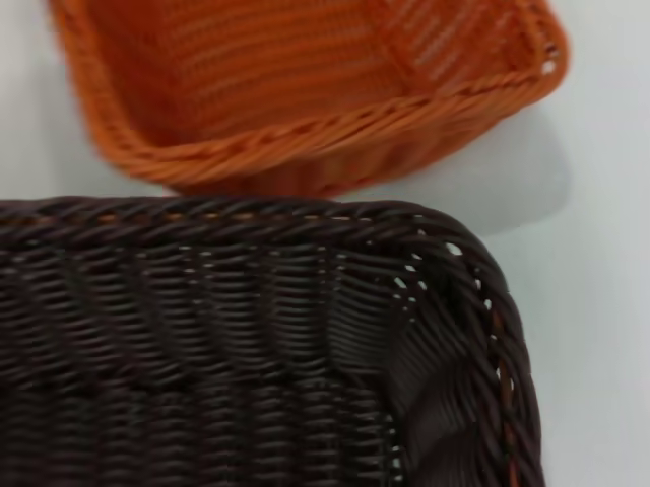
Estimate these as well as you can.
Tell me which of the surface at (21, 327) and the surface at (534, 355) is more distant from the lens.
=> the surface at (534, 355)
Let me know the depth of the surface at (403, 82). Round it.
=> about 0.34 m
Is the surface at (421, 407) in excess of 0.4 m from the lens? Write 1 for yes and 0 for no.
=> 0
